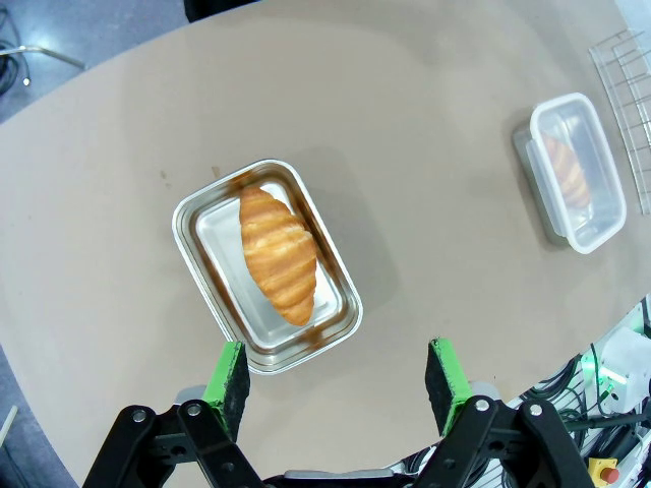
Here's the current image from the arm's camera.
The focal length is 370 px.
From where the picture was taken, the spot at pixel [220, 330] is about 37.7 cm away.
Measured from the camera, the spot at pixel [280, 422] is 38.9 cm away.
From the lens, the spot at pixel [604, 253] is about 44.4 cm away.
The range from the camera to the spot at pixel [292, 156] is 37.9 cm.
